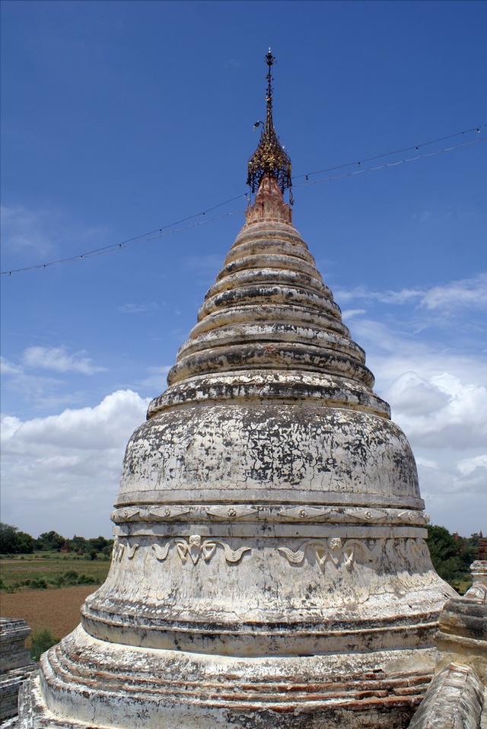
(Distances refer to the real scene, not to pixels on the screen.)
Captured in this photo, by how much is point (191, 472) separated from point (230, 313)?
3065 mm

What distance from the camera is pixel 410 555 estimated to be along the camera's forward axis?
7746 millimetres

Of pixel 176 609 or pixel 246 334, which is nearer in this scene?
pixel 176 609

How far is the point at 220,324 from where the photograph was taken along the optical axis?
31.9 ft

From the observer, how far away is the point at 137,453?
830 cm

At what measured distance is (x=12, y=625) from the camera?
41.0 ft

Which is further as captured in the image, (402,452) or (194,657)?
(402,452)

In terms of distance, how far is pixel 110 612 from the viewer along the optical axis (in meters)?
7.18

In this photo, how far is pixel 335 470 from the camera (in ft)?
24.2

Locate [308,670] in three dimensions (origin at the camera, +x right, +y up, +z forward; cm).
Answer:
(69, -323, 621)

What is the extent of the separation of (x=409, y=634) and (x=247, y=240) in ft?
24.1

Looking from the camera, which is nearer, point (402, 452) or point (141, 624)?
point (141, 624)

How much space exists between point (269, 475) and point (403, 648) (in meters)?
2.45

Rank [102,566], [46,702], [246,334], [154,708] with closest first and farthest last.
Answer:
[154,708] → [46,702] → [246,334] → [102,566]

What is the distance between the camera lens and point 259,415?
25.2 ft

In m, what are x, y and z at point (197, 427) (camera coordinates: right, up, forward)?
(-0.61, -0.83, 7.77)

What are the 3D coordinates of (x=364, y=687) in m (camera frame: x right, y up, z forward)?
(1.27, -3.37, 6.13)

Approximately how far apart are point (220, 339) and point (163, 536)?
3259mm

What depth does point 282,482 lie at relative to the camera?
717cm

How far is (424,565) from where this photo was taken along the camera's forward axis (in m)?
8.05

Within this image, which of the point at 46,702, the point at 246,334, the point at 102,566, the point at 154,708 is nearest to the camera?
the point at 154,708

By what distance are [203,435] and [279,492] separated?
1.28 metres

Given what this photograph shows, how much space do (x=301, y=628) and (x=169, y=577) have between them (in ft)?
5.64
